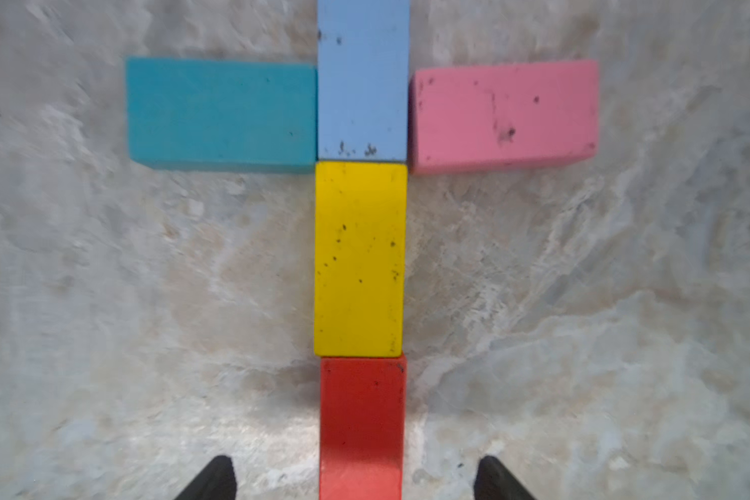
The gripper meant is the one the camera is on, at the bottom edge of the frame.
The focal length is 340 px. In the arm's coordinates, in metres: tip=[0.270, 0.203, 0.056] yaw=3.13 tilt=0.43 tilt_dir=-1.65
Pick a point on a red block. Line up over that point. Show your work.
Red block: pixel (361, 384)
Going straight down, the gripper lands at: (359, 437)
Gap right in the image ≈ 0.000 m
Gap up in the image ≈ 0.018 m
Image right, in the arm's axes = (cos(yaw), sin(yaw)) = (cos(3.13), sin(3.13)) = (-1.000, 0.012)
Image up, in the arm's axes = (-sin(yaw), cos(yaw)) = (-0.012, -1.000)
Move = gap right × image right + gap up × image up = 0.000 × (-1.000, 0.012) + 0.018 × (-0.012, -1.000) = (0.000, -0.018) m
Target = tip + move = (0.270, 0.203) + (0.000, -0.018) = (0.270, 0.185) m
Distance to move = √(0.000² + (-0.018)²) = 0.018 m
Lined up before the move (within 0.02 m)? 0.018 < 0.02, so yes
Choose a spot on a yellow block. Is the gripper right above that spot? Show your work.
Yellow block: pixel (361, 191)
Going straight down, the gripper lands at: (359, 437)
Gap right in the image ≈ 0.000 m
Gap up in the image ≈ 0.078 m
Image right, in the arm's axes = (cos(yaw), sin(yaw)) = (cos(3.13), sin(3.13)) = (-1.000, 0.012)
Image up, in the arm's axes = (-sin(yaw), cos(yaw)) = (-0.012, -1.000)
Move = gap right × image right + gap up × image up = 0.000 × (-1.000, 0.012) + 0.078 × (-0.012, -1.000) = (-0.001, -0.078) m
Target = tip + move = (0.270, 0.203) + (-0.001, -0.078) = (0.269, 0.125) m
Distance to move = √((-0.001)² + (-0.078)²) = 0.078 m
Lined up (within 0.02 m)? 0.078 ≥ 0.02, so no
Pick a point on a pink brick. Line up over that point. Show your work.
Pink brick: pixel (505, 115)
Going straight down, the gripper lands at: (359, 437)
Gap right in the image ≈ 0.047 m
Gap up in the image ≈ 0.102 m
Image right, in the arm's axes = (cos(yaw), sin(yaw)) = (cos(3.13), sin(3.13)) = (-1.000, 0.012)
Image up, in the arm's axes = (-sin(yaw), cos(yaw)) = (-0.012, -1.000)
Move = gap right × image right + gap up × image up = 0.047 × (-1.000, 0.012) + 0.102 × (-0.012, -1.000) = (-0.048, -0.101) m
Target = tip + move = (0.270, 0.203) + (-0.048, -0.101) = (0.222, 0.102) m
Distance to move = √((-0.048)² + (-0.101)²) = 0.112 m
Lined up before the move (within 0.02 m)? 0.112 ≥ 0.02, so no
